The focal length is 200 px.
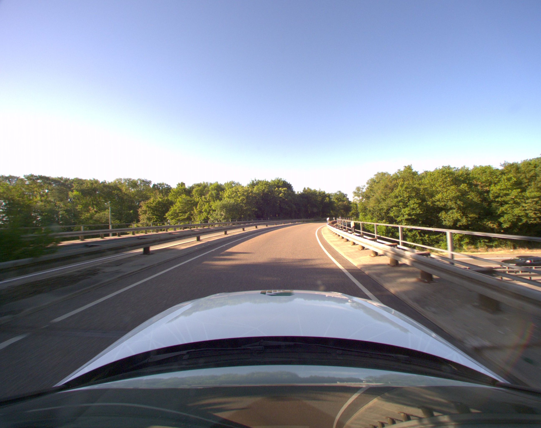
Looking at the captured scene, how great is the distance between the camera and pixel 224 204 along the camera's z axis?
38189 millimetres

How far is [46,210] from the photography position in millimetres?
68921

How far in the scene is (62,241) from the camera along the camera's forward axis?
4.33 metres

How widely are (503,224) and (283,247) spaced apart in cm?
4806

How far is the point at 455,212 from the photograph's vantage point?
1449 inches

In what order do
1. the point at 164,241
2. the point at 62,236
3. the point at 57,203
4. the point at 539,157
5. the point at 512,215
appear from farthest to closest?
the point at 57,203, the point at 539,157, the point at 512,215, the point at 164,241, the point at 62,236

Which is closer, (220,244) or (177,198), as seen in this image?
(220,244)

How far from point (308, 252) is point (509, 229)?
164ft

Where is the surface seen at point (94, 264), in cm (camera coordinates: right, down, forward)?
(-593, 167, 668)

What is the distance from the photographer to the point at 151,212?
54874mm

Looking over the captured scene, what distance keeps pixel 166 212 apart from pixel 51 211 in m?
48.1

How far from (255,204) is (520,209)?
162 feet

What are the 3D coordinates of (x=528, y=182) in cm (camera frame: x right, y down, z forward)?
(4739, -554, 3770)

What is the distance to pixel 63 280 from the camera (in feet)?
14.6

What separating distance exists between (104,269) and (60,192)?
357 ft

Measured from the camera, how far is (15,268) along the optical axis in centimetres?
357

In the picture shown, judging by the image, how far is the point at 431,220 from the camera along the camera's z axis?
4546 centimetres

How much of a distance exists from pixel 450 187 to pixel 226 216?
139 ft

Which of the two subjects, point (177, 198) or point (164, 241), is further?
point (177, 198)

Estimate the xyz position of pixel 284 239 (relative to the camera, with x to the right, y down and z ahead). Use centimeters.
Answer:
(68, 172, 1307)

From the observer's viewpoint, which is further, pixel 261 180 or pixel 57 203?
pixel 57 203

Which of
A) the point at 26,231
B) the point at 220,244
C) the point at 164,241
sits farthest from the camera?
the point at 220,244

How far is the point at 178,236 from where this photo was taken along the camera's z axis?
894 centimetres
